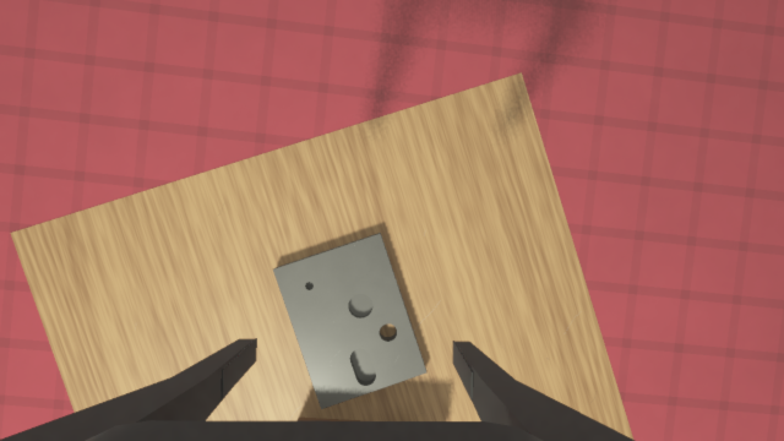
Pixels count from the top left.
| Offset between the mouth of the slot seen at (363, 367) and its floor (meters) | 0.007 |
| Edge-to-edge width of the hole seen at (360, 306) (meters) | 0.019 |
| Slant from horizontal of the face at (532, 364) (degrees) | 0 |
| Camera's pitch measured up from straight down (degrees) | 2 |
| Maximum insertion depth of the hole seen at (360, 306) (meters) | 0.005 |
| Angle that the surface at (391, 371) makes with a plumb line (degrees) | 90 |
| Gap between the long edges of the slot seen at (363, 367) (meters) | 0.016 |
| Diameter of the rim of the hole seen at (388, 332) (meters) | 0.014 |
